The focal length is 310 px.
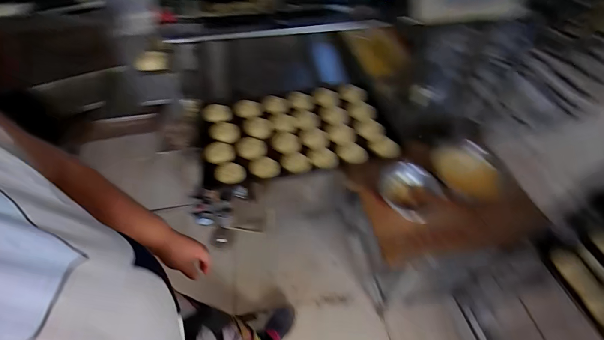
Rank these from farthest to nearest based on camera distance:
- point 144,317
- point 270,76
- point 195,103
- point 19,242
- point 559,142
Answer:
point 559,142 → point 270,76 → point 195,103 → point 144,317 → point 19,242

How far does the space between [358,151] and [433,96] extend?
1.319 feet

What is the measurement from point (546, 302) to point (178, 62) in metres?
1.576

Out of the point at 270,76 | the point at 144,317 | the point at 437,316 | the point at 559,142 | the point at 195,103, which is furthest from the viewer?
the point at 559,142

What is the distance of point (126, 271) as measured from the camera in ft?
0.840

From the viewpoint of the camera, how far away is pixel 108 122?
2016 mm

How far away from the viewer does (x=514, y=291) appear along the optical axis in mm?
1152

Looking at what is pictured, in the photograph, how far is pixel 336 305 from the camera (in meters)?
1.318

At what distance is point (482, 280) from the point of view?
1123 millimetres

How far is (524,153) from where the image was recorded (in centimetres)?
187.3

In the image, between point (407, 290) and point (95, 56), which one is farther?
point (95, 56)

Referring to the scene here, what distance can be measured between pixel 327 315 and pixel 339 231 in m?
0.348

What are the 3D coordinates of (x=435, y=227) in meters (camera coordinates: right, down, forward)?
(0.432, 0.186, 1.023)

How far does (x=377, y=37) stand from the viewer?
117.1 centimetres

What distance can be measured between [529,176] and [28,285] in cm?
219.6

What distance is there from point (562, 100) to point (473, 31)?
102.6 cm

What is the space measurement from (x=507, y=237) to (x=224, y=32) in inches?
43.03

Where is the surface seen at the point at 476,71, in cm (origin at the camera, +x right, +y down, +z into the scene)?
(88.2, -49.8, 158.7)

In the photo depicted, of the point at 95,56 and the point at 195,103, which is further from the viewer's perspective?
the point at 95,56

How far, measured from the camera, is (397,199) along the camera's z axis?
1.029 m

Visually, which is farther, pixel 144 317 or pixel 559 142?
pixel 559 142

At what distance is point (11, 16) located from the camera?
62.96 inches

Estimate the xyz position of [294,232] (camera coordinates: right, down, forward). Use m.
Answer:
(-0.036, 0.283, 1.431)
